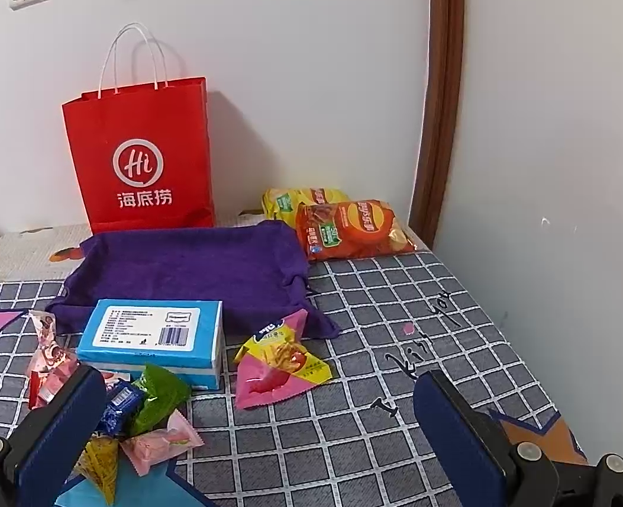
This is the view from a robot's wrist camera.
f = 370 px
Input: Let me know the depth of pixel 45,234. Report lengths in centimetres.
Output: 60.7
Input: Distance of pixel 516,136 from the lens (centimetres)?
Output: 54.5
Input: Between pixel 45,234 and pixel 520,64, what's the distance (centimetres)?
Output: 96.5
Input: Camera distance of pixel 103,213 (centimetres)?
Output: 55.6
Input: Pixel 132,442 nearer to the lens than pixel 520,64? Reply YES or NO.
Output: YES
